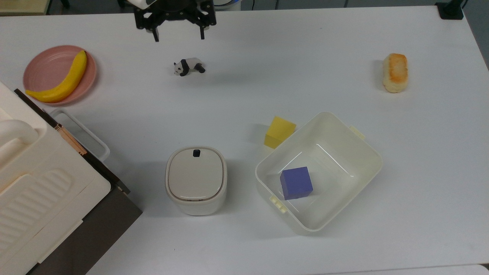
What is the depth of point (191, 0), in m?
0.592
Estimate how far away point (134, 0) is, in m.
0.495
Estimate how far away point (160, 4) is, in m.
0.567
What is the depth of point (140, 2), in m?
0.497
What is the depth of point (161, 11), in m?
0.614
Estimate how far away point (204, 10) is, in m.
0.622
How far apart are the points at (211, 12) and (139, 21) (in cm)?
13.4
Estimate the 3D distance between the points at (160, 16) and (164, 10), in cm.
4.3
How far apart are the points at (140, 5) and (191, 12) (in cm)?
14.0
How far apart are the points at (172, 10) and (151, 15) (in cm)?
9.1
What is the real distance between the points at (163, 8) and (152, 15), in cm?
7.8
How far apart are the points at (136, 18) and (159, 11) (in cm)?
4.6
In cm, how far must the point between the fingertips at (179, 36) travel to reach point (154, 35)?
5.1
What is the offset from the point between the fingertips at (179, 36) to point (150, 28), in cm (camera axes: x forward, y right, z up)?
-5.0, -4.5, -0.1
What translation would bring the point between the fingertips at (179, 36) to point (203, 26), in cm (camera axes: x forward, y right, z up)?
-4.2, 5.4, 0.7
